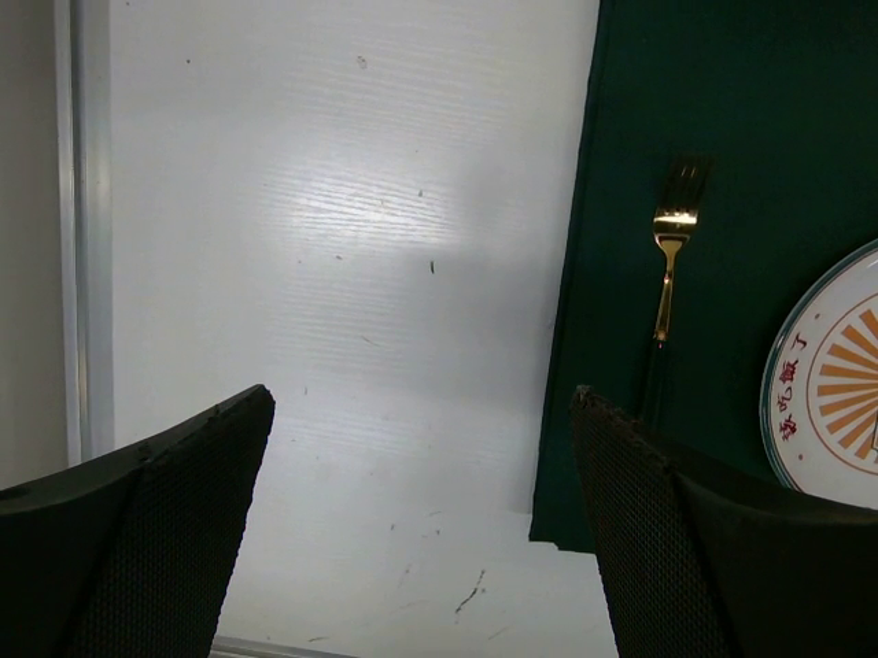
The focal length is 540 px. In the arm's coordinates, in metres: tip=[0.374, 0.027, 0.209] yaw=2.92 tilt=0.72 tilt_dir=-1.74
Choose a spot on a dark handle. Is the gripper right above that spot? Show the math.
Dark handle: at (653, 387)
Spot straight below the gripper: (445, 311)
Offset right in the image ≈ 0.131 m
Offset up in the image ≈ -0.044 m
Image right, in the arm's axes = (cos(yaw), sin(yaw)) = (cos(2.92), sin(2.92)) = (-0.976, 0.220)
Image up, in the arm's axes = (-sin(yaw), cos(yaw)) = (-0.220, -0.976)
Move = offset right × image right + offset up × image up = 0.131 × (-0.976, 0.220) + (-0.044) × (-0.220, -0.976) = (-0.118, 0.072) m
Target = tip + move = (0.374, 0.027) + (-0.118, 0.072) = (0.256, 0.099) m
Length of the move = √((-0.118)² + 0.072²) = 0.138 m
Lined up (within 0.02 m)? 0.138 ≥ 0.02, so no
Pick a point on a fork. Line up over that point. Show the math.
Fork: at (675, 222)
Spot straight below the gripper: (445, 311)
Offset right in the image ≈ 0.135 m
Offset up in the image ≈ 0.056 m
Image right, in the arm's axes = (cos(yaw), sin(yaw)) = (cos(2.92), sin(2.92)) = (-0.976, 0.220)
Image up, in the arm's axes = (-sin(yaw), cos(yaw)) = (-0.220, -0.976)
Move = offset right × image right + offset up × image up = 0.135 × (-0.976, 0.220) + 0.056 × (-0.220, -0.976) = (-0.144, -0.025) m
Target = tip + move = (0.374, 0.027) + (-0.144, -0.025) = (0.230, 0.002) m
Length of the move = √((-0.144)² + (-0.025)²) = 0.146 m
Lined up to begin with (within 0.02 m)? 0.146 ≥ 0.02, so no
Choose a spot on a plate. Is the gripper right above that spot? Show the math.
Plate: at (818, 400)
Spot straight below the gripper: (445, 311)
Offset right in the image ≈ 0.230 m
Offset up in the image ≈ -0.051 m
Image right, in the arm's axes = (cos(yaw), sin(yaw)) = (cos(2.92), sin(2.92)) = (-0.976, 0.220)
Image up, in the arm's axes = (-sin(yaw), cos(yaw)) = (-0.220, -0.976)
Move = offset right × image right + offset up × image up = 0.230 × (-0.976, 0.220) + (-0.051) × (-0.220, -0.976) = (-0.213, 0.100) m
Target = tip + move = (0.374, 0.027) + (-0.213, 0.100) = (0.161, 0.127) m
Length of the move = √((-0.213)² + 0.100²) = 0.235 m
Lined up (within 0.02 m)? 0.235 ≥ 0.02, so no
